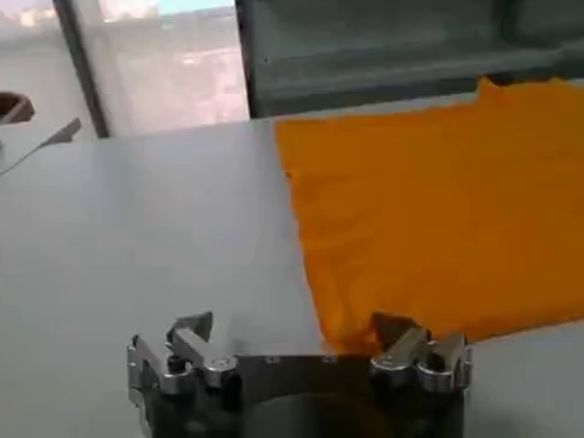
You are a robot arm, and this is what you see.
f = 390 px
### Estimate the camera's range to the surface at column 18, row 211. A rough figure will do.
~42cm

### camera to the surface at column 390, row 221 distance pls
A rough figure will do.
~33cm

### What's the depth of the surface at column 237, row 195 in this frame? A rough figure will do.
~40cm

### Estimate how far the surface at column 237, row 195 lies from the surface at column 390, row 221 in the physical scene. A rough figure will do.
~16cm

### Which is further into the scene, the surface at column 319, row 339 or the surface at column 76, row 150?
The surface at column 76, row 150

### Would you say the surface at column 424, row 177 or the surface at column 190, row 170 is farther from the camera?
The surface at column 190, row 170

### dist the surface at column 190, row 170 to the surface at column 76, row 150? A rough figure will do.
~24cm

